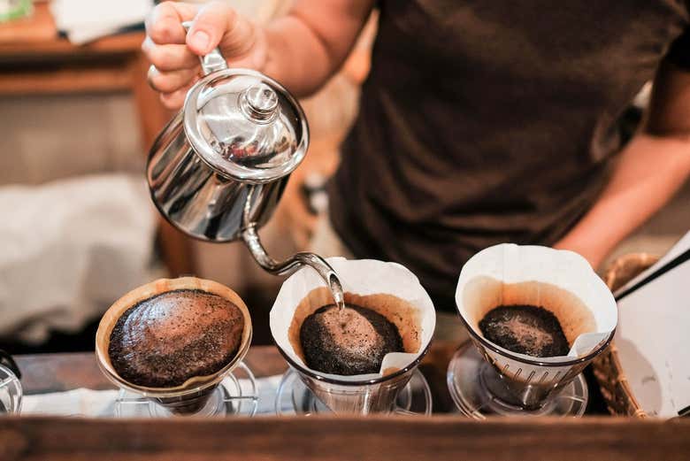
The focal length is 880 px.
### Tell me how wide the kettle lid is.
approximately 97 millimetres

### will need to grip the white paper filter @ [360, 286], how wide is it
approximately 119 millimetres

### Estimate how far the white paper filter @ [360, 286] lies from the woven basket @ [609, 357] in the physical scene.
approximately 206 millimetres

